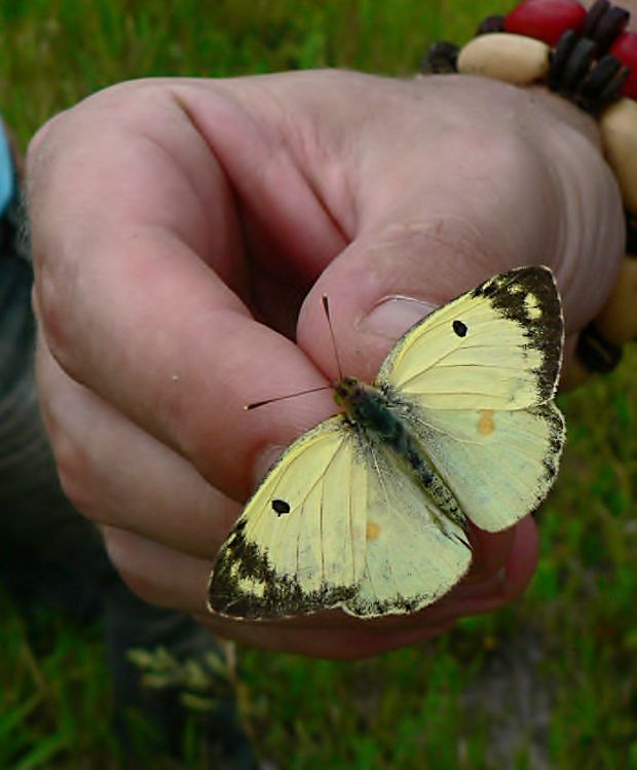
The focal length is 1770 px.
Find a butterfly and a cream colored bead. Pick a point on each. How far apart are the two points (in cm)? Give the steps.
Butterfly: pixel (409, 464), depth ≈ 19.4 cm
Cream colored bead: pixel (506, 58), depth ≈ 27.1 cm
Offset in the image plane ≈ 6.2 cm
Depth offset = 27.1 - 19.4 = 7.7 cm
Distance = √(offset in the image plane² + depth offset²) = √(6.2² + 7.7²) = 9.9 cm
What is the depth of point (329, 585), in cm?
18.1
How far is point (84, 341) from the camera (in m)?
0.210
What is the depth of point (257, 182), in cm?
23.9
